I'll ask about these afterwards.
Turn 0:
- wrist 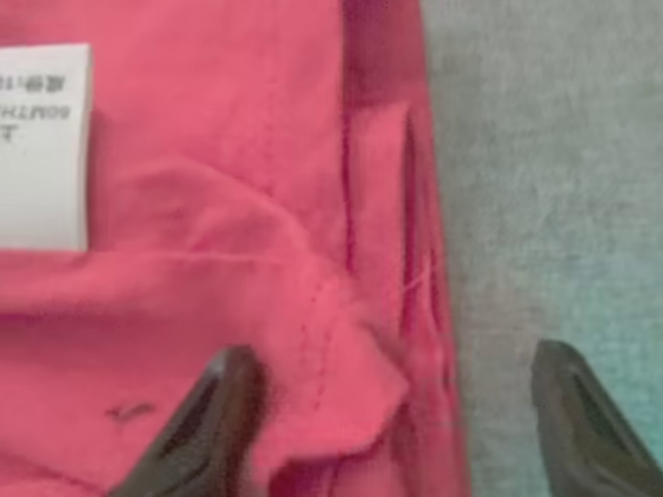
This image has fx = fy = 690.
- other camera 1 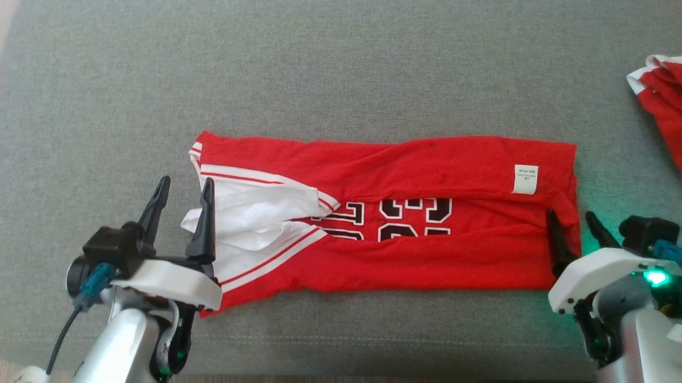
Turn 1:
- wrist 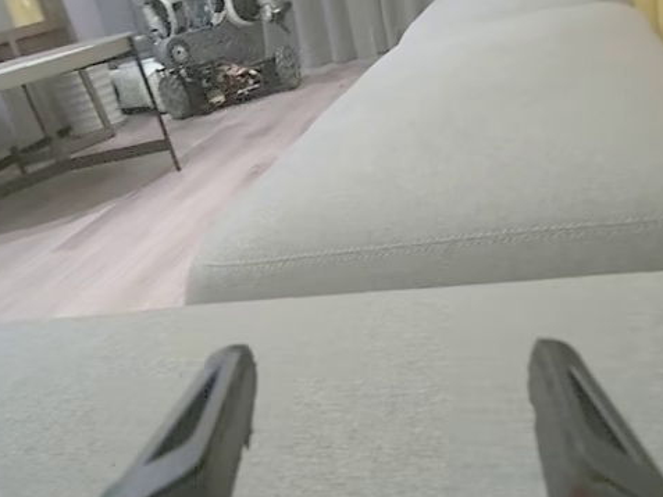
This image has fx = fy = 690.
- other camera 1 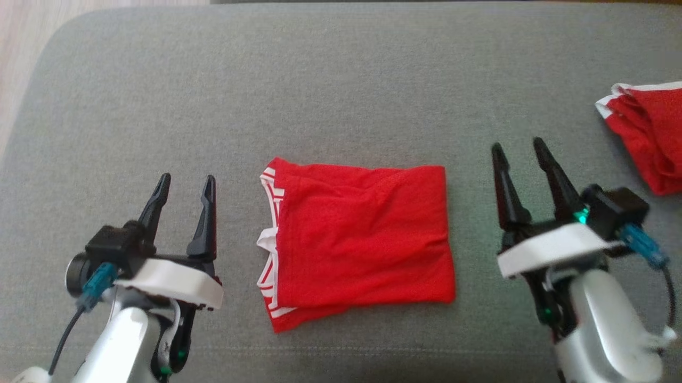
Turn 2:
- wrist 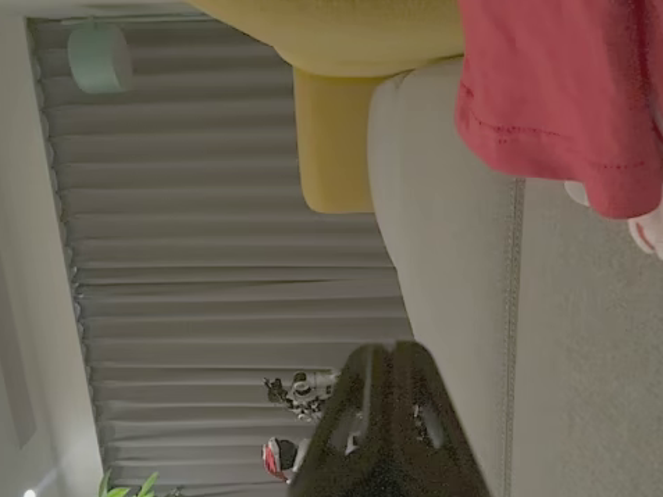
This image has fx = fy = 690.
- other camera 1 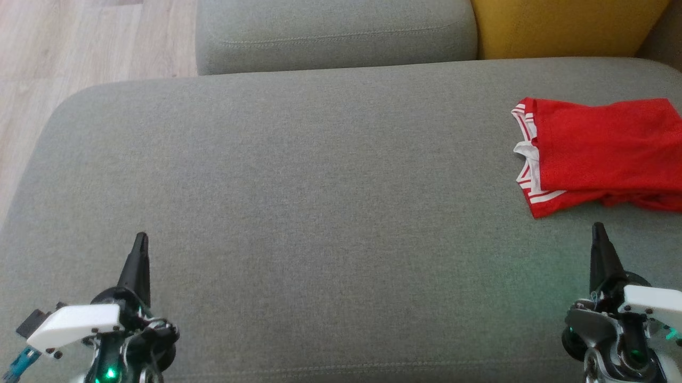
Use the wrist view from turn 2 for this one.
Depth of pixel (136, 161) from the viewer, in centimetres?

391.3 cm.

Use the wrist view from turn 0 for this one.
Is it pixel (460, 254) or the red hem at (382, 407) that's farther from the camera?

Pixel (460, 254).

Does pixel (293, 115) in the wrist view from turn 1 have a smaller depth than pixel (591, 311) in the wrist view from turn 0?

No.

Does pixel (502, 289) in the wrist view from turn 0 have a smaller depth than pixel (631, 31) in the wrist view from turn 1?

Yes.

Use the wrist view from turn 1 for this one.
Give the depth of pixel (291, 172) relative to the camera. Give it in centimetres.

79.3 cm.

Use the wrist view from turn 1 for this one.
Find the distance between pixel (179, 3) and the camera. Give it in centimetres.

364.3 cm.

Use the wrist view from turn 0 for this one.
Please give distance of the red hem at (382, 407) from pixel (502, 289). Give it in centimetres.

3.2 cm.

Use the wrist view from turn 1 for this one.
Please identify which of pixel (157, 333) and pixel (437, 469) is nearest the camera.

Pixel (437, 469).

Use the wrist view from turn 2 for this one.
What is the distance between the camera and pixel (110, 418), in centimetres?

425.6 cm.

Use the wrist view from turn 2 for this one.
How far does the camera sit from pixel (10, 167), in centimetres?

386.5 cm.

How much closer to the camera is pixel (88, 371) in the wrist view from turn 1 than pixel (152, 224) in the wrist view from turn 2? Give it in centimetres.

355.0 cm.

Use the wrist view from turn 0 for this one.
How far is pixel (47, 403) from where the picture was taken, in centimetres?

10.6 cm.

